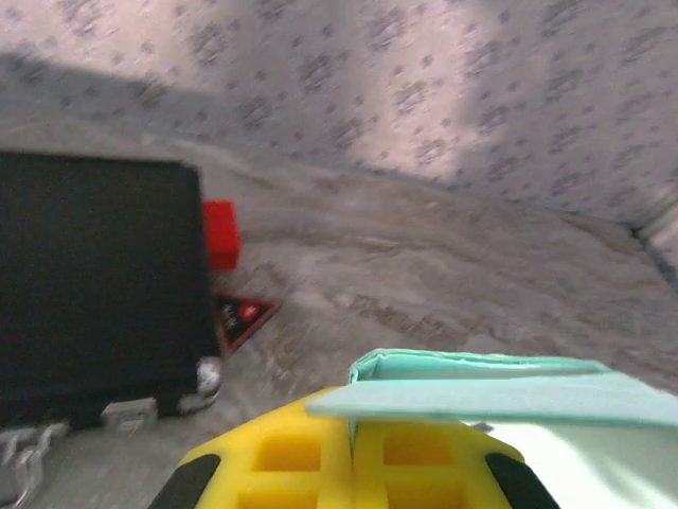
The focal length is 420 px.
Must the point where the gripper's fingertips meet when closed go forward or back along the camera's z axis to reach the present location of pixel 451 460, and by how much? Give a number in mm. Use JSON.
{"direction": "back", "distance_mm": 31}

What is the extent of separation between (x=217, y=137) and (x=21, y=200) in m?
0.26

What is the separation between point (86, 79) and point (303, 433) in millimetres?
506

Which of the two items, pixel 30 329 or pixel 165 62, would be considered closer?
pixel 30 329

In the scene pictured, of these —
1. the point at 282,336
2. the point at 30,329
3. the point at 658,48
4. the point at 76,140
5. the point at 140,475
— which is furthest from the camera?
the point at 658,48

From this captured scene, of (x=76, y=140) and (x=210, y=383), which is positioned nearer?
(x=210, y=383)

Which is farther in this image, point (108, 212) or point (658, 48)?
point (658, 48)

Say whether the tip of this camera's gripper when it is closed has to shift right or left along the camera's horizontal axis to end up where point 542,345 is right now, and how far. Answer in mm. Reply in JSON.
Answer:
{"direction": "right", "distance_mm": 210}

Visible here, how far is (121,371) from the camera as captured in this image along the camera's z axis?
23.2 cm

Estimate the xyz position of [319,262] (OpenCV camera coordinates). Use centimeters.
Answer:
(-2.5, 0.7, 41.7)

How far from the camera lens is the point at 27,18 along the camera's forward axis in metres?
0.39

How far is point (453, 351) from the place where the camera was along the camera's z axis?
39.6cm

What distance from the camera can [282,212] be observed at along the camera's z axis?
0.45 metres

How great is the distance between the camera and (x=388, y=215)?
49.7 cm

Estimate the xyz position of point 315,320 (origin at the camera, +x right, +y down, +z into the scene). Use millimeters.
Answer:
(-26, 58, 371)

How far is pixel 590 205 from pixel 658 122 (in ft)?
0.49

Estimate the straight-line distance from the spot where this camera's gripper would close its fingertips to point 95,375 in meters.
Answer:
0.20

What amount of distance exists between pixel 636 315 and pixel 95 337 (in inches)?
23.12

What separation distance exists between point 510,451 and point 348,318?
1.058ft

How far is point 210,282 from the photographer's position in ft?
0.96

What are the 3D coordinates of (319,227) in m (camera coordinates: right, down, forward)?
(-0.027, -0.030, 0.449)

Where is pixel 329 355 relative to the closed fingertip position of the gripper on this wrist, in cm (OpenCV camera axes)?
(-1.3, 5.0, 26.1)

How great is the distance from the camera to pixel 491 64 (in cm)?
47.1

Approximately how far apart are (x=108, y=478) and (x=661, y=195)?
808 mm

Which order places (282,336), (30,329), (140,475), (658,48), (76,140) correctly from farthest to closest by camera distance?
(658,48), (76,140), (282,336), (140,475), (30,329)

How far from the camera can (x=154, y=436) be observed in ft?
0.90

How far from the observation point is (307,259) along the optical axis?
414 mm
